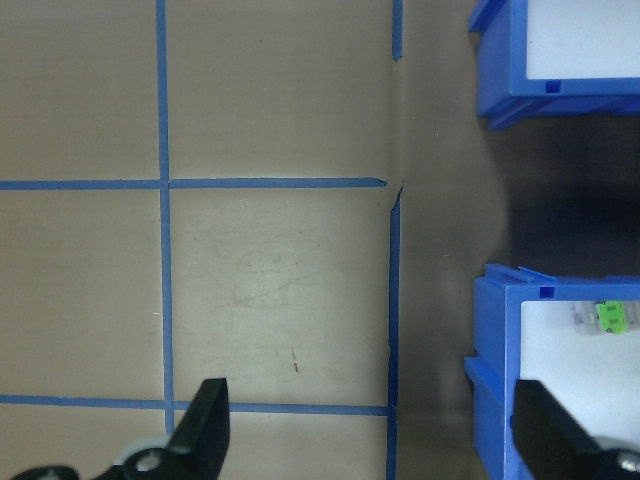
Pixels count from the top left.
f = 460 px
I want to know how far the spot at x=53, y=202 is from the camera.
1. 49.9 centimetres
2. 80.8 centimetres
1. 49.9 centimetres
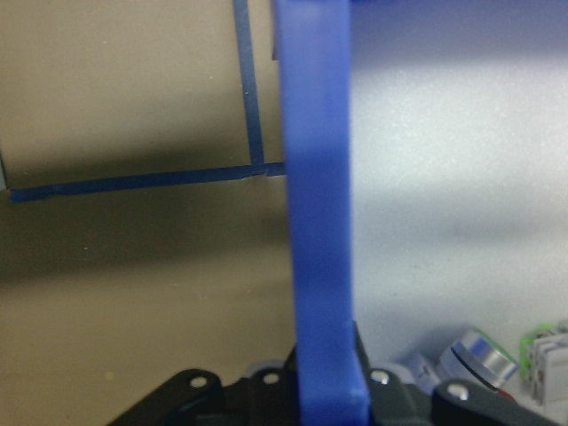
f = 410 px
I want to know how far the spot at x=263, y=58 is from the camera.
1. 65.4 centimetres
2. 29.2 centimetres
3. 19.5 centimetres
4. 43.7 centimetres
2. 29.2 centimetres
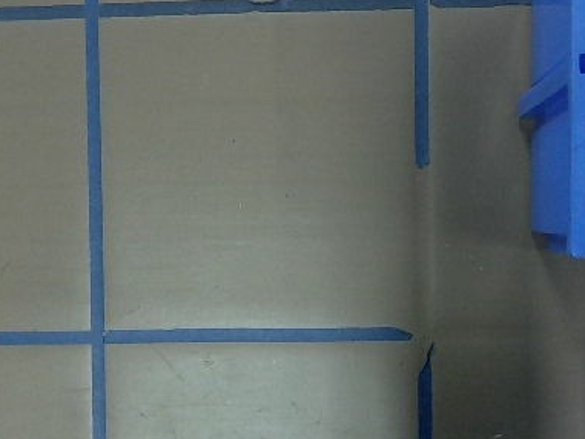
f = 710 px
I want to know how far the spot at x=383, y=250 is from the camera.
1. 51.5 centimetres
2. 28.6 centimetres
1. 51.5 centimetres
